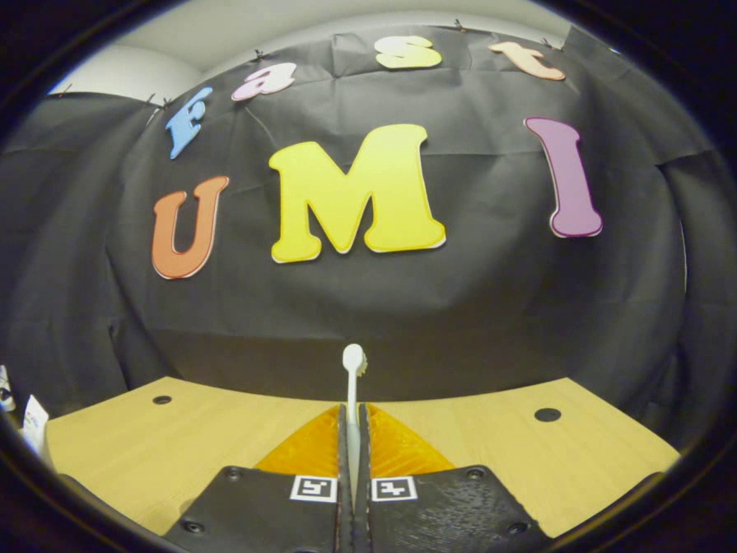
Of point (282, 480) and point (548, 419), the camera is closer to point (282, 480).
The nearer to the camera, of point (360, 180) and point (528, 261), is point (528, 261).
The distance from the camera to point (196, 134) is 63.0 cm.
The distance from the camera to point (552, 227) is 40.3 cm.
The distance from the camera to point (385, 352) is 47.7 cm.
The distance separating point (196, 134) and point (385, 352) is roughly 95.9 cm.
